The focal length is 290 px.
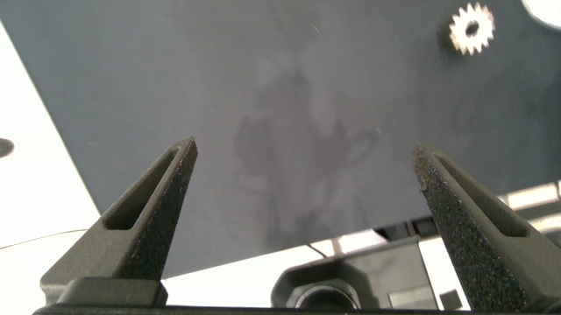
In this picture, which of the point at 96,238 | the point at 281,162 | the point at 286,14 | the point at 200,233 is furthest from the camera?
the point at 200,233

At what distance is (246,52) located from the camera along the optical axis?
310mm

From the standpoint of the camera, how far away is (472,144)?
0.334 metres

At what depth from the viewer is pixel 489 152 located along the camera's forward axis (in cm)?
33.7

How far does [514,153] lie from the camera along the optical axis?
33.7 centimetres

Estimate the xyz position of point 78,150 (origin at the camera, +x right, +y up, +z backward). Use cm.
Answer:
(-24.2, 0.8, -33.8)

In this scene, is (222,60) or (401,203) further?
(401,203)

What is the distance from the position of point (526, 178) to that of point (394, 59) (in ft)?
0.732

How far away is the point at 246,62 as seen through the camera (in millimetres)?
313

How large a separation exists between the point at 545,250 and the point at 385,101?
10.56 inches

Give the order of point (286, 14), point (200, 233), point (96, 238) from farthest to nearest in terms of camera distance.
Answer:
point (200, 233) → point (286, 14) → point (96, 238)

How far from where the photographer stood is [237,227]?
36.7 centimetres

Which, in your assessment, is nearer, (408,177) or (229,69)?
(229,69)

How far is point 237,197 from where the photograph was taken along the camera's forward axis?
35.6cm

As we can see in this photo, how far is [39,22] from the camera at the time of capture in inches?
11.82

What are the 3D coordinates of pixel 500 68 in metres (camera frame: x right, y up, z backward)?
(0.243, 0.098, -0.310)

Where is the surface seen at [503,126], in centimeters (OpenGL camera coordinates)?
(26.0, 3.6, -32.8)

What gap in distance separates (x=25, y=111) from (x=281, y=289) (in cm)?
38.5

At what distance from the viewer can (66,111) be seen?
326mm

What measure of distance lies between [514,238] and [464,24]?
276 mm

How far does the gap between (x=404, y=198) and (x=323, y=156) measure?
0.384ft

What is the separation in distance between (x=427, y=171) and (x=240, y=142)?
0.249 m

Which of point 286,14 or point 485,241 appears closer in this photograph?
point 485,241
